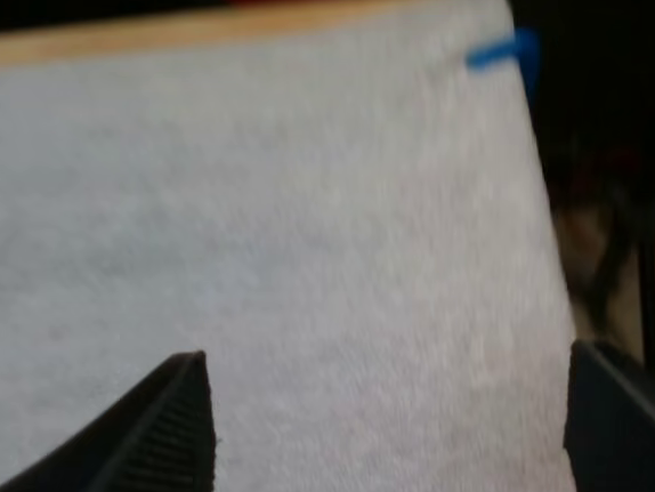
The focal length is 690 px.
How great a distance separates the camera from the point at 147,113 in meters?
0.523

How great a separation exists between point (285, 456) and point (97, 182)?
0.238m

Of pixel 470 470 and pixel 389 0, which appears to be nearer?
pixel 470 470

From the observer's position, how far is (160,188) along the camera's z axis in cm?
49.2

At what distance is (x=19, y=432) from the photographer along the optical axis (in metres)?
0.423

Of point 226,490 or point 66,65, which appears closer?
point 226,490

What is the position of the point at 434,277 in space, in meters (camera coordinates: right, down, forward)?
(0.068, 0.020, 0.439)

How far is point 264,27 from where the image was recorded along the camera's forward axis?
0.550m

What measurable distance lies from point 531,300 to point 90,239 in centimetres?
29.3

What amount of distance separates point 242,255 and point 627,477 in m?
0.380

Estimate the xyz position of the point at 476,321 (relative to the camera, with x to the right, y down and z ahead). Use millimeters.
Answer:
(91, 46, 423)

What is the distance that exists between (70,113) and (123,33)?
0.083 m

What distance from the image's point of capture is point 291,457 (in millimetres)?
399

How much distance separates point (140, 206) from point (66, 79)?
13.7cm

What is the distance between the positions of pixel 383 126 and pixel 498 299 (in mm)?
151

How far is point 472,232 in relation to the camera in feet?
1.477

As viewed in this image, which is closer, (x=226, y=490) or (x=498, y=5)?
(x=226, y=490)

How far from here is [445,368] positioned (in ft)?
1.354

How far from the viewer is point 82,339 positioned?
1.464ft

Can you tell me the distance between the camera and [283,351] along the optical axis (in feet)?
1.405

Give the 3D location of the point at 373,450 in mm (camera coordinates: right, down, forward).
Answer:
(26, 116, 396)
